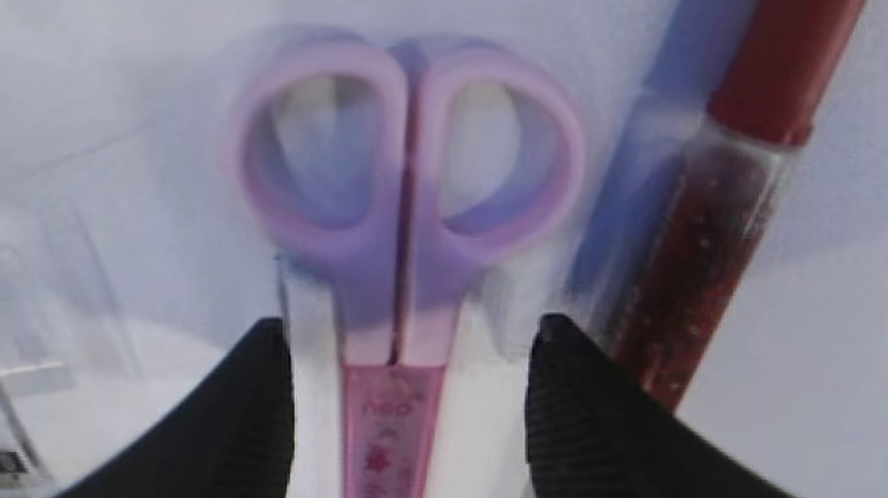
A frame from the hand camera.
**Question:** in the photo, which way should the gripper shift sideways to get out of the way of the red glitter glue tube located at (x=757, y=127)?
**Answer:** Left

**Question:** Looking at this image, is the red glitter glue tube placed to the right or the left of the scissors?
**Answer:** Right

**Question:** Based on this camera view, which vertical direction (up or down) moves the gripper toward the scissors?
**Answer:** Up

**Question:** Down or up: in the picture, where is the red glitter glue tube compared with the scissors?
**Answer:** Up

